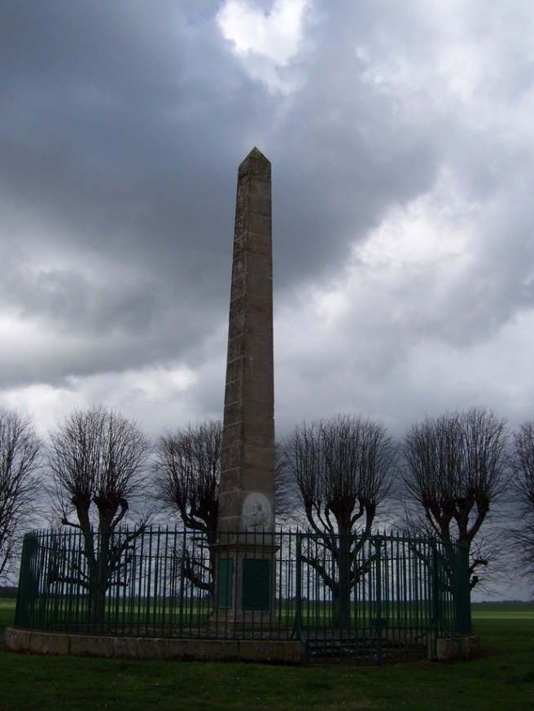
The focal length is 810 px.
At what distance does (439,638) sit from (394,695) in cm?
419

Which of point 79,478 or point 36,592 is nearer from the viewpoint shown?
point 36,592

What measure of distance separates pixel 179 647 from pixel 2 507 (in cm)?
2422

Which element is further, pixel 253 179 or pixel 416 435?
pixel 416 435

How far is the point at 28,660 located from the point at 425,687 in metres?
6.12

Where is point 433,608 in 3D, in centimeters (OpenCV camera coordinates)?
(308, 468, 1495)

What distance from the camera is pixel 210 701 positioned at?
392 inches

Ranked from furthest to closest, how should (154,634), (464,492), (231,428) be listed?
(464,492) > (231,428) > (154,634)

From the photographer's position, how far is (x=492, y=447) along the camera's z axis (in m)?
31.8

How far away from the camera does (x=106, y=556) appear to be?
1417cm

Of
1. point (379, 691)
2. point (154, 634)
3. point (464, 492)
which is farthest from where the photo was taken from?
point (464, 492)

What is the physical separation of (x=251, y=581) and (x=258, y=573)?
0.19 metres

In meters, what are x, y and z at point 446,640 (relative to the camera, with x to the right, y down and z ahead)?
(3.25, 5.16, 14.60)

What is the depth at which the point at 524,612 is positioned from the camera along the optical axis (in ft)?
256

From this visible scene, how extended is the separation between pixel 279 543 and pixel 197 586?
5.71 feet

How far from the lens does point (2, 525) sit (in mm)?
34663

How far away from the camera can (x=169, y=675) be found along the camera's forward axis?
448 inches

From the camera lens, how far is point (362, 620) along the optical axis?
554 inches

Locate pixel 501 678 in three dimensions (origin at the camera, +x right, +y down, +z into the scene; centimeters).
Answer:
(359, 495, 1239)

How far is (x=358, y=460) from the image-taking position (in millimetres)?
30784

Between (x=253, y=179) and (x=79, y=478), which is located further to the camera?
(x=79, y=478)

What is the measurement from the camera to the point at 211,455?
1269 inches

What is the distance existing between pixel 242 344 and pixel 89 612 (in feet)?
20.3
